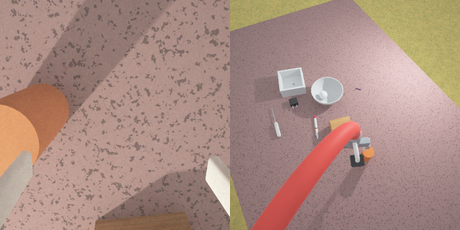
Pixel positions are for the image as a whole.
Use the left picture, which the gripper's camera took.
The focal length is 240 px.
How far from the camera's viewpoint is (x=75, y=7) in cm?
19.5

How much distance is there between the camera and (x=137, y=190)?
0.777ft

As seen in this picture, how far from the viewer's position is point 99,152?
0.228 m

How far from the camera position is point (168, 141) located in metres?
0.222

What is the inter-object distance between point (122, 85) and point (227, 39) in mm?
94

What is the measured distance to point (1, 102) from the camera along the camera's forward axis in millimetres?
139

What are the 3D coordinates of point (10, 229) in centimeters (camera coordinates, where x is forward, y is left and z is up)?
(25.4, 11.0, -12.0)

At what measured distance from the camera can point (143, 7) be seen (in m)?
0.193

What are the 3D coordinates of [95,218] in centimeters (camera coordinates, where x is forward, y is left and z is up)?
(24.7, 2.0, -10.6)

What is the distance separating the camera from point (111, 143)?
0.737 feet

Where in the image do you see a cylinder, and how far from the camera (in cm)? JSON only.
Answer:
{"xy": [14, 127], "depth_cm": 13.8}

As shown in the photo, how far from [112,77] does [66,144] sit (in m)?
0.076

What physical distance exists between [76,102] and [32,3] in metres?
0.088

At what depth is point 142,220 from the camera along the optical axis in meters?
0.238
